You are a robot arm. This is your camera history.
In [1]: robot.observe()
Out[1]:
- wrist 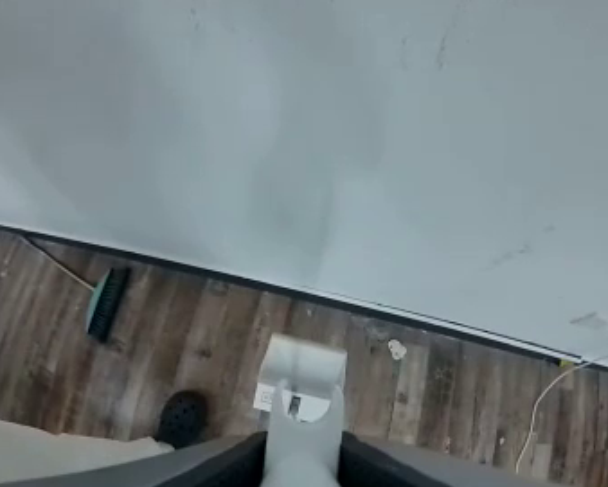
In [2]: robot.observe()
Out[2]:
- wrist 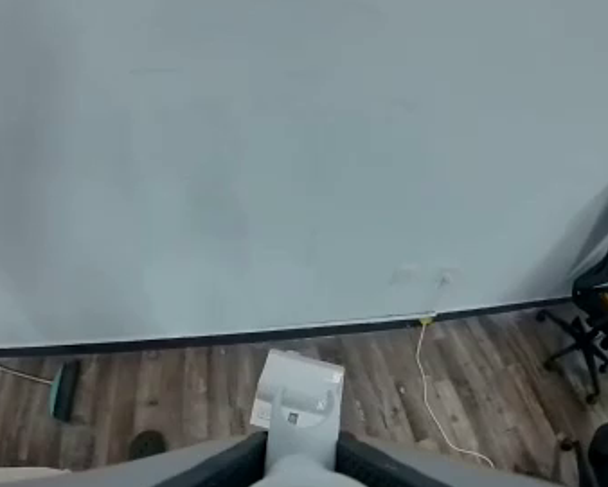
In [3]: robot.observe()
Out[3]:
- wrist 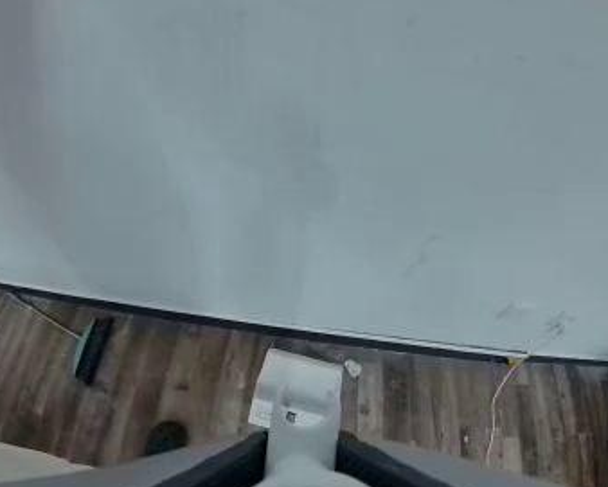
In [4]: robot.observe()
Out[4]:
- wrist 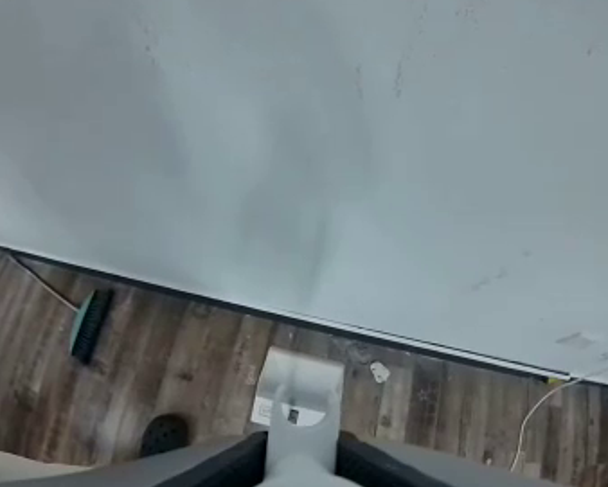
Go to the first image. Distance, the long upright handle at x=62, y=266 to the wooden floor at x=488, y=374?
roughly 1.633 m

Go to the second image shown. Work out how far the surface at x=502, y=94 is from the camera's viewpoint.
roughly 0.640 m

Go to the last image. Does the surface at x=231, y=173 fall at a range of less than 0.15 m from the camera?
nope

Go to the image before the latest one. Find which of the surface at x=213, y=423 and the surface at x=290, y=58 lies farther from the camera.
the surface at x=213, y=423

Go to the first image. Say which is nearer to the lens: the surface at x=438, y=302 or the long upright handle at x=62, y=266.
the surface at x=438, y=302

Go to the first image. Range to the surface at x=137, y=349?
roughly 0.750 m

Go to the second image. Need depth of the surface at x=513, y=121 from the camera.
roughly 0.694 m

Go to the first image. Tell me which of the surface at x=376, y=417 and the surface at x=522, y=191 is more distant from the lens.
the surface at x=376, y=417

